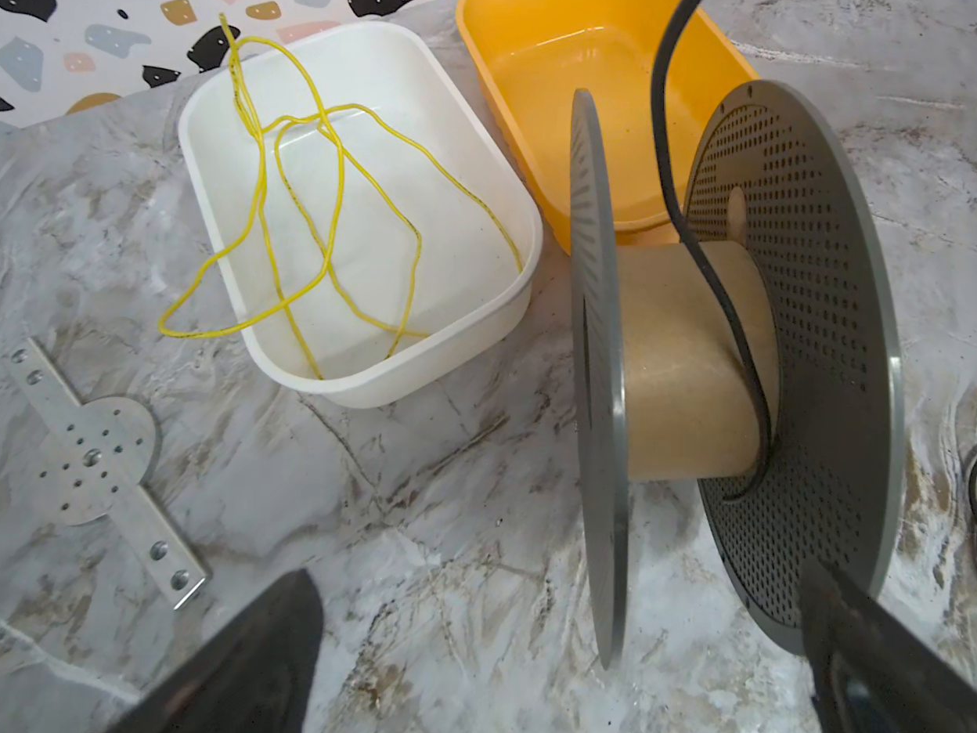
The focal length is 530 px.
Input: How far are the gripper fingertips from the cardboard core located at [681, 360]?
Output: 9.4 cm
Input: How far are the gripper fingertips from the orange bin located at [600, 43]?
Output: 44.3 cm
Input: How far are the gripper fingertips from the flat metal bracket located at [91, 458]?
Output: 33.6 cm
